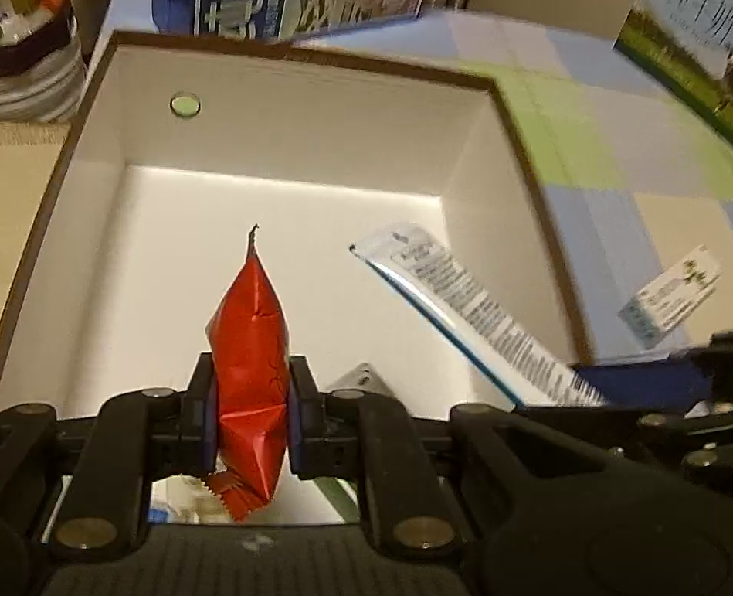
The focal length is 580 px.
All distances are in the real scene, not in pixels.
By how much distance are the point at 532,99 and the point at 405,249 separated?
43.2cm

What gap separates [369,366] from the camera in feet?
1.019

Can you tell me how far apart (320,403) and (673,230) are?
0.492 meters

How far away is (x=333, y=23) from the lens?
51.5cm

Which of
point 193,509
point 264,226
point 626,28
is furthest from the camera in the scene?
point 626,28

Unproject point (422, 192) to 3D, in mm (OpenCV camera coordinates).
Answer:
(43, -78, 425)

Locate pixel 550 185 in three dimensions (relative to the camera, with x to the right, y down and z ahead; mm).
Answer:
(164, -93, 481)

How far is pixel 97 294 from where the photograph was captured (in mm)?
319

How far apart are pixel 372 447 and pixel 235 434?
4.5 cm

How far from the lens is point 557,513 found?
6.6 cm

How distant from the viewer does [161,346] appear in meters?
0.314

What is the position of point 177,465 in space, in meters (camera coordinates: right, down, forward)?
(-0.034, 0.032, 0.100)

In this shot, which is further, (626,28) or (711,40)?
(626,28)

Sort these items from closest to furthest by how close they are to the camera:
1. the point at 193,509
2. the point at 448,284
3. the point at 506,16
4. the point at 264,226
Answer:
the point at 448,284 < the point at 193,509 < the point at 264,226 < the point at 506,16

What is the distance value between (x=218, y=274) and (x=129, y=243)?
0.062 meters

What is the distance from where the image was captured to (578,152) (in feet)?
1.700

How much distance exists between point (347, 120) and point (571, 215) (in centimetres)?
22.1

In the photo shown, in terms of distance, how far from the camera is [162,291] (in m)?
0.334

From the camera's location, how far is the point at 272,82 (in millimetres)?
332

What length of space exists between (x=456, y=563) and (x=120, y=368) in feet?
0.919

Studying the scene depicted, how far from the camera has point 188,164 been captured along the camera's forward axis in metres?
0.382

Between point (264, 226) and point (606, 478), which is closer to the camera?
point (606, 478)

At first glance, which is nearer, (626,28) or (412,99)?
(412,99)
